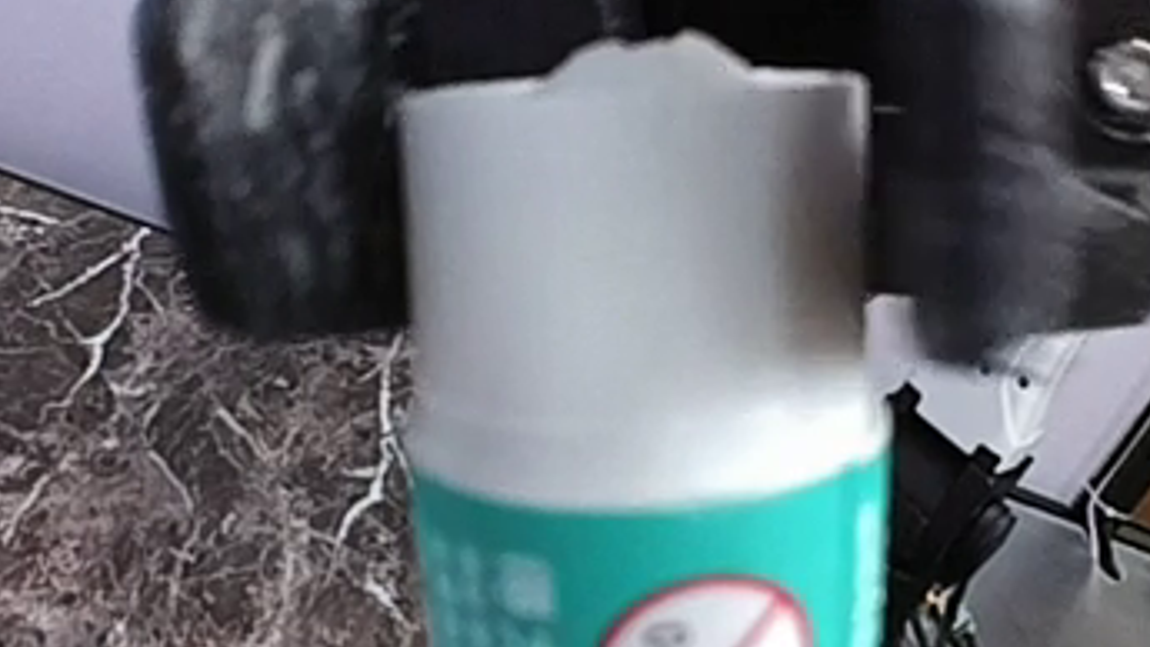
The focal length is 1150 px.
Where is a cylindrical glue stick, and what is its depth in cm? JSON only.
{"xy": [648, 448], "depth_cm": 4.5}
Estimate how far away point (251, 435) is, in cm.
55.1
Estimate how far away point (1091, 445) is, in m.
0.806
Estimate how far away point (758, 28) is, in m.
0.098
